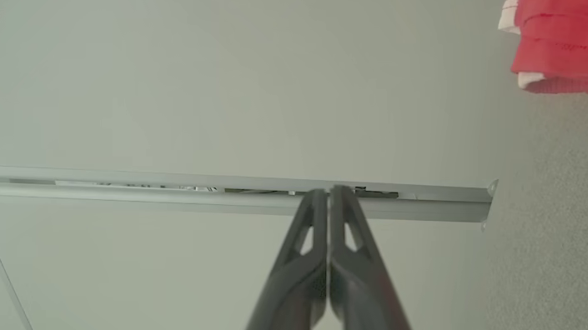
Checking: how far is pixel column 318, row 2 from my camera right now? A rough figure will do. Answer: Close to 62 centimetres.
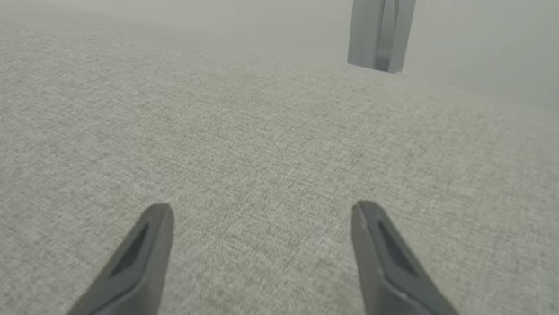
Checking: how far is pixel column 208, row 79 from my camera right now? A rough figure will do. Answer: Close to 24 centimetres.
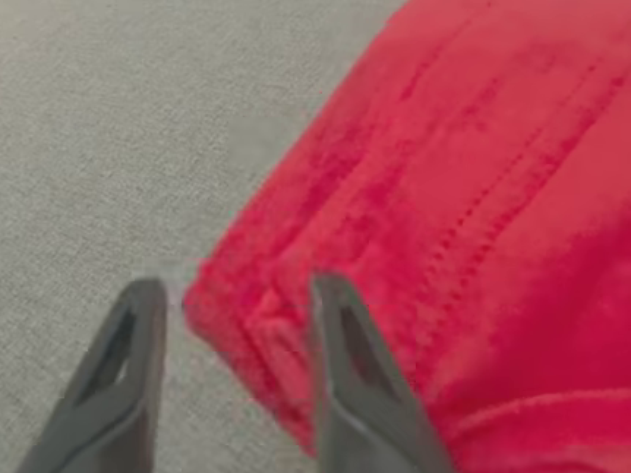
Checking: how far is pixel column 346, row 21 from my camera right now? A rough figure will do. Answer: Close to 29 centimetres.
